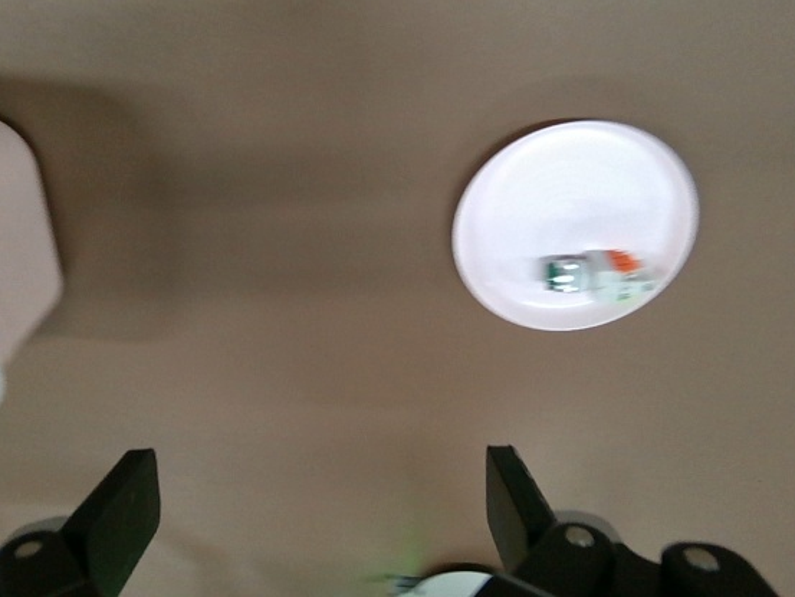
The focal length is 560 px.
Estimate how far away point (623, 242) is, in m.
0.460
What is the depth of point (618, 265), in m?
0.446
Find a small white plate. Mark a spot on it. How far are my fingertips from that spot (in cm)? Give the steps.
Where the fingertips would meet: pixel (323, 456), depth ~ 16.4 cm
Small white plate: pixel (581, 186), depth ~ 44.2 cm
Ahead = object depth - fingertip depth = 44.2 - 16.4 = 27.8 cm
Right of the fingertips ~ 18.7 cm
Down from the fingertips ~ -11.4 cm
Distance = sqrt(ahead**2 + right**2 + down**2) = sqrt(27.8**2 + 18.7**2 + (-11.4)**2) = 35.4 cm
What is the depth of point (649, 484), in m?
0.587
